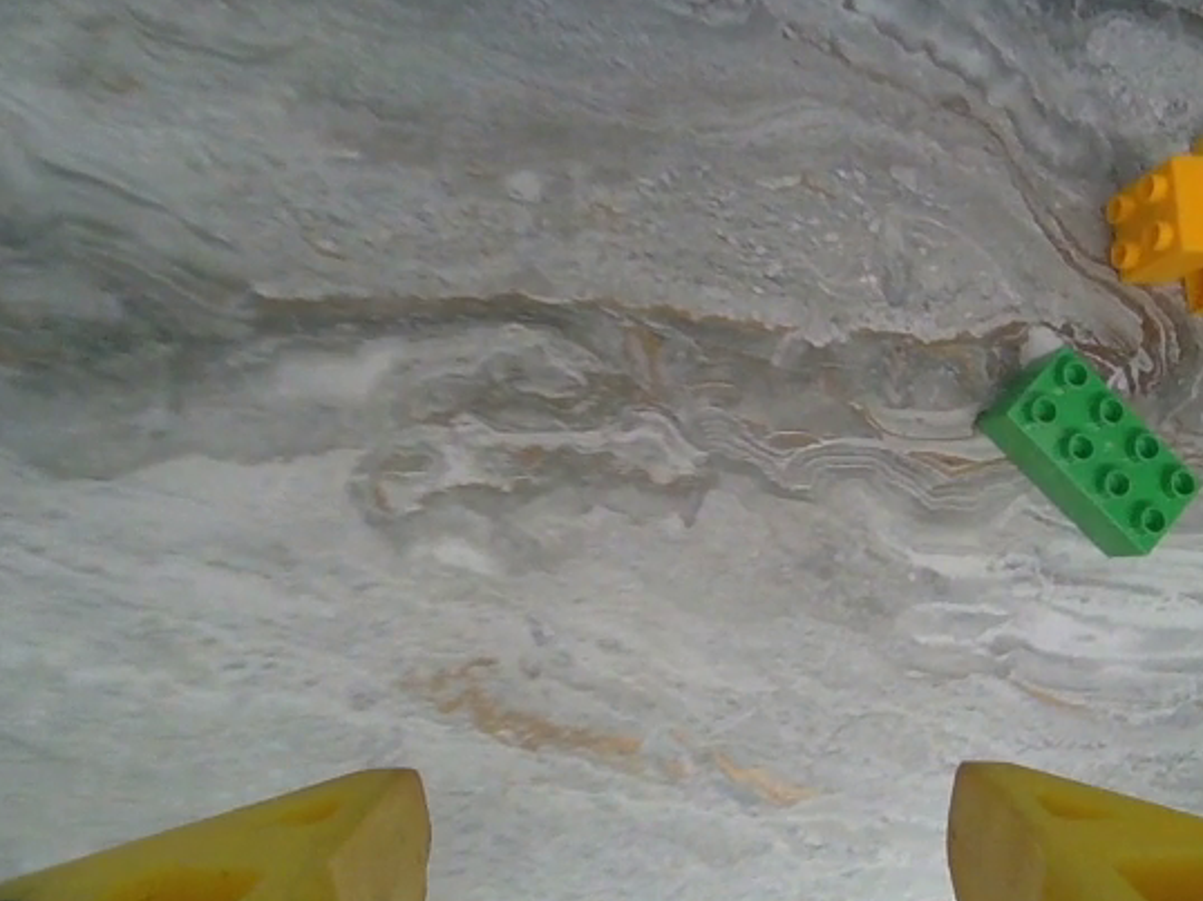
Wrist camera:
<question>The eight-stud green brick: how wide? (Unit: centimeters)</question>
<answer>3.7</answer>
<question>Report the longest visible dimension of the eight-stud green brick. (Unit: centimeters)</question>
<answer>6.5</answer>
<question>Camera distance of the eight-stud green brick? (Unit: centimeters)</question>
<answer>27.1</answer>
